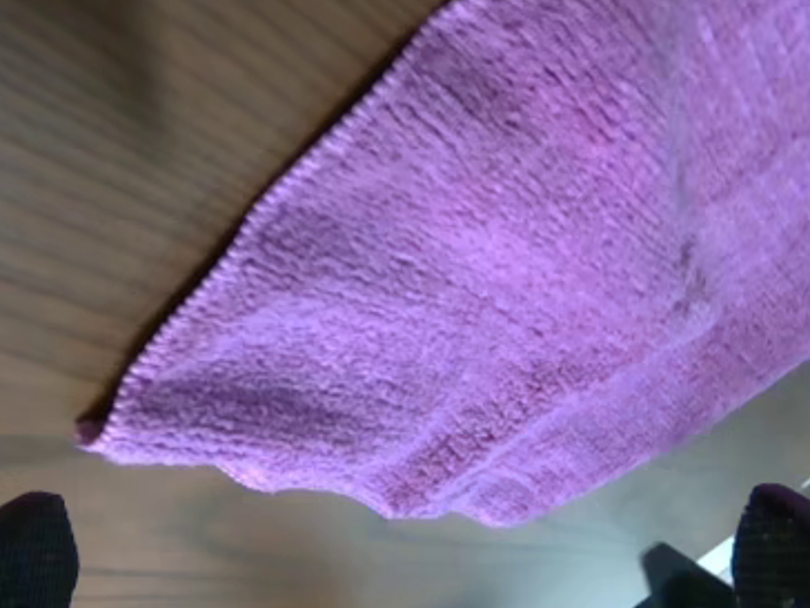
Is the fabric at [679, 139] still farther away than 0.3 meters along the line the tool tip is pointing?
nope
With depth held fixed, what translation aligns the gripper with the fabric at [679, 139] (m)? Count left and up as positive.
[-0.078, +0.018]
